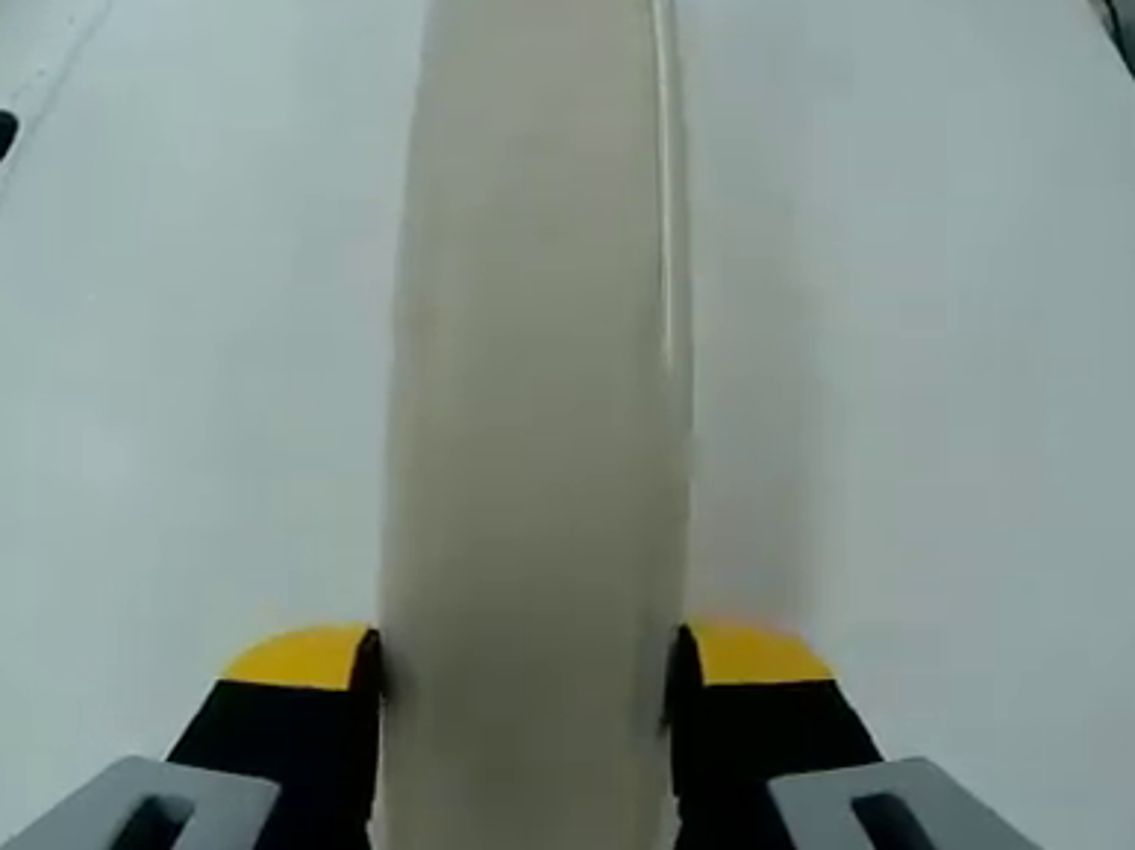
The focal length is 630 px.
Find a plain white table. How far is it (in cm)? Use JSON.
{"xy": [954, 339], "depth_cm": 15.5}
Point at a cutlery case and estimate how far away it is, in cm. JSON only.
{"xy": [527, 395], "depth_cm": 10.2}
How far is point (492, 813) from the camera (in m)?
0.09
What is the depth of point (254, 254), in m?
0.18
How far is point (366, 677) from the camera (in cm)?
9.1
